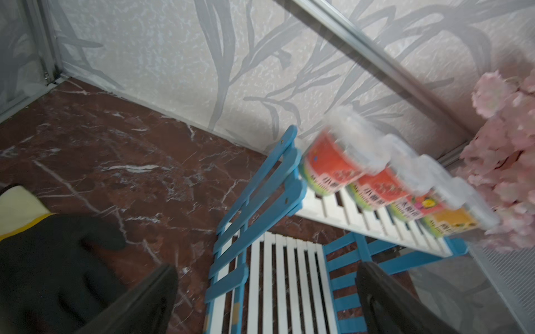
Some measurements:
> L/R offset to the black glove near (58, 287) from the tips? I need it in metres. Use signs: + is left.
0.268
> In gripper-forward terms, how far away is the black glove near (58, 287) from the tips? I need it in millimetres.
87
